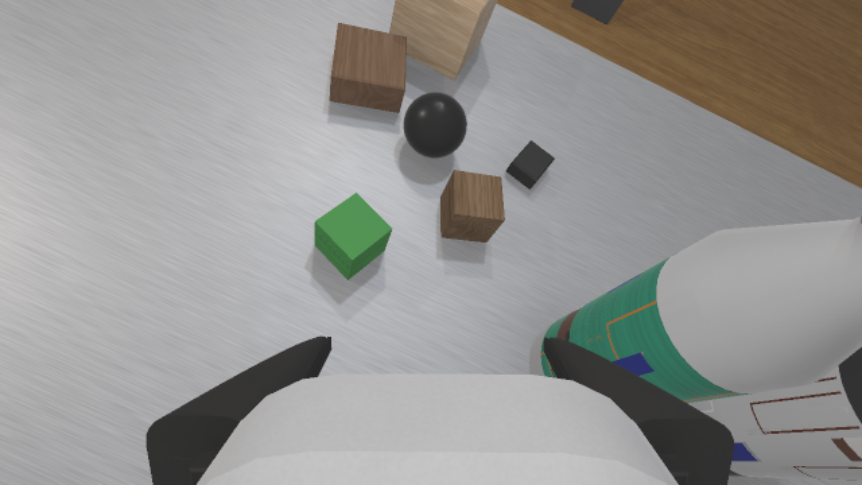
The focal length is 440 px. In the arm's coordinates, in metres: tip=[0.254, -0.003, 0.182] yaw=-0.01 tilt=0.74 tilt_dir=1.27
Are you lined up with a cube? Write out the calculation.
Cube: pixel (352, 236)
Going straight down, the gripper lands at: (392, 384)
Error right in the picture ≈ -0.030 m
Error up in the picture ≈ 0.071 m
Picture right, in the arm's axes = (cos(yaw), sin(yaw)) = (cos(-0.01), sin(-0.01)) = (1.000, -0.010)
Picture up, in the arm's axes = (-sin(yaw), cos(yaw)) = (0.010, 1.000)
Move = error right * picture right + error up * picture up = -0.030 * (1.000, -0.010) + 0.071 * (0.010, 1.000) = (-0.029, 0.071) m
Goal = tip + move = (0.254, -0.003) + (-0.029, 0.071) = (0.225, 0.068) m
Distance to move = sqrt((-0.029)^2 + 0.071^2) = 0.077 m
Lined up (within 0.02 m)? 0.077 >= 0.02, so no
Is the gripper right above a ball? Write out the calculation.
Ball: pixel (435, 124)
Going straight down, the gripper lands at: (392, 384)
Error right in the picture ≈ 0.014 m
Error up in the picture ≈ 0.151 m
Picture right, in the arm's axes = (cos(yaw), sin(yaw)) = (cos(-0.01), sin(-0.01)) = (1.000, -0.010)
Picture up, in the arm's axes = (-sin(yaw), cos(yaw)) = (0.010, 1.000)
Move = error right * picture right + error up * picture up = 0.014 * (1.000, -0.010) + 0.151 * (0.010, 1.000) = (0.016, 0.151) m
Goal = tip + move = (0.254, -0.003) + (0.016, 0.151) = (0.270, 0.148) m
Distance to move = sqrt(0.016^2 + 0.151^2) = 0.152 m
Lined up (within 0.02 m)? 0.152 >= 0.02, so no
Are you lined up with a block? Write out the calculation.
Block: pixel (529, 165)
Going straight down, the gripper lands at: (392, 384)
Error right in the picture ≈ 0.089 m
Error up in the picture ≈ 0.152 m
Picture right, in the arm's axes = (cos(yaw), sin(yaw)) = (cos(-0.01), sin(-0.01)) = (1.000, -0.010)
Picture up, in the arm's axes = (-sin(yaw), cos(yaw)) = (0.010, 1.000)
Move = error right * picture right + error up * picture up = 0.089 * (1.000, -0.010) + 0.152 * (0.010, 1.000) = (0.091, 0.151) m
Goal = tip + move = (0.254, -0.003) + (0.091, 0.151) = (0.345, 0.148) m
Distance to move = sqrt(0.091^2 + 0.151^2) = 0.176 m
Lined up (within 0.02 m)? 0.176 >= 0.02, so no
